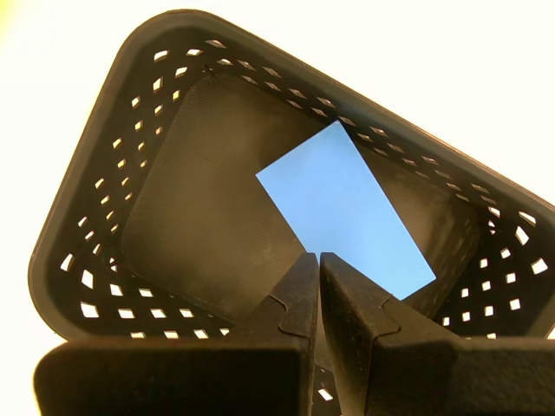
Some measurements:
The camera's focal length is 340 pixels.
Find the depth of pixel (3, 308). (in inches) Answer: 9.1 in.
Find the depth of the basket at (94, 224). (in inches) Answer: 6.9 in.
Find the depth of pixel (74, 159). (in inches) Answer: 5.6 in.
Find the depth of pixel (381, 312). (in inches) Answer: 2.6 in.
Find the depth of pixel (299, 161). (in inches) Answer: 6.4 in.
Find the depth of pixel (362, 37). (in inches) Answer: 7.8 in.
